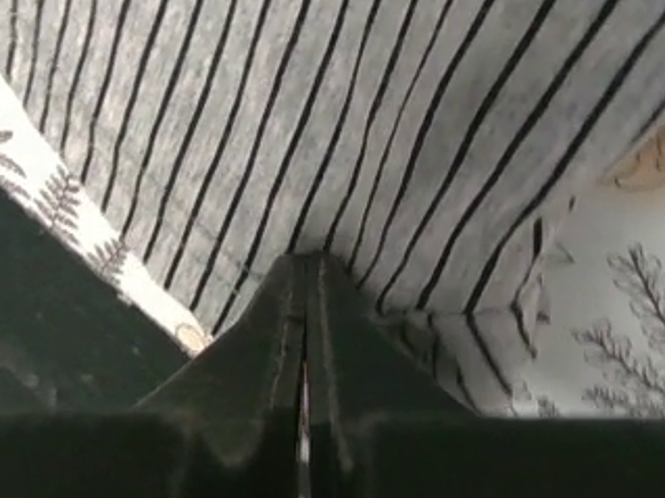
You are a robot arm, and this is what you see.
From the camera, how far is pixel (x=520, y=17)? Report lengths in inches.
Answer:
4.4
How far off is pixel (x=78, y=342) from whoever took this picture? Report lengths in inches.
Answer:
8.6
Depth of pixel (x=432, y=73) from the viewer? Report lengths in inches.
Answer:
4.8
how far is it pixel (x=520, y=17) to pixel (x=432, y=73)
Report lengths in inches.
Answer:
0.6
